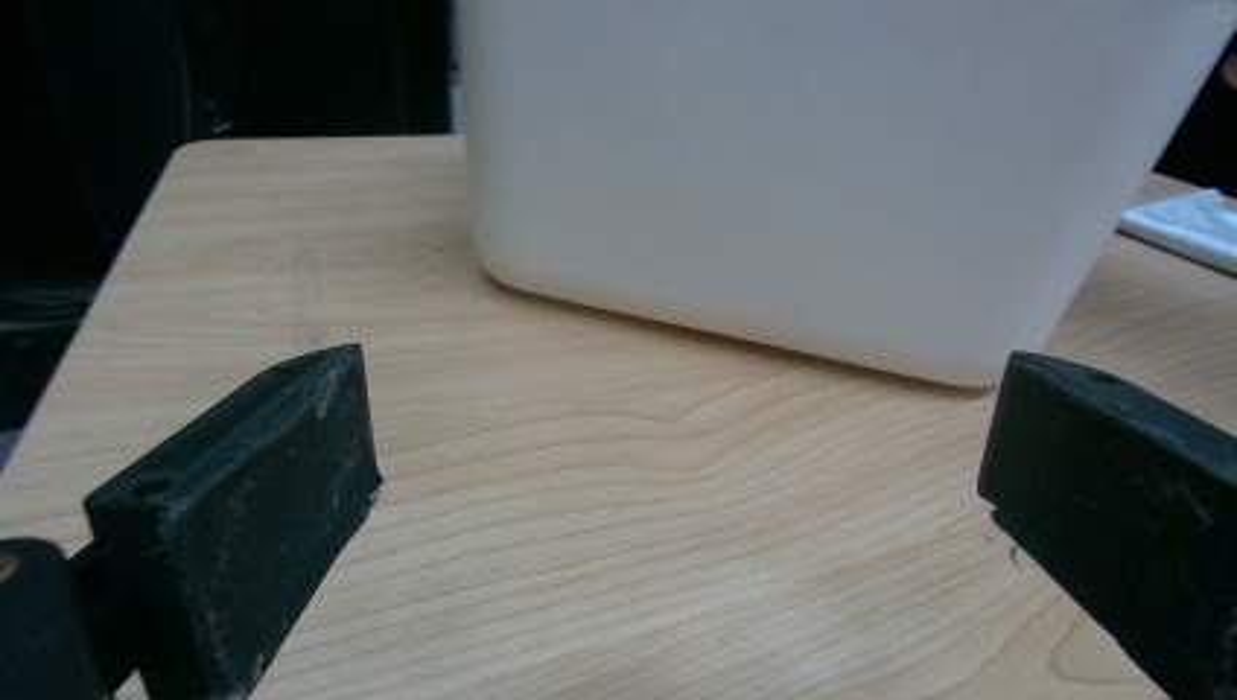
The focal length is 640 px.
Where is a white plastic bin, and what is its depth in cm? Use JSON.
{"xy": [827, 179], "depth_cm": 21.7}
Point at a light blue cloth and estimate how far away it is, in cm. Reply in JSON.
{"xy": [1188, 226], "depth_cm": 42.7}
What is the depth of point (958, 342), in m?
0.24
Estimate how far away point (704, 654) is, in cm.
15.5
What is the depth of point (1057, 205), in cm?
20.6
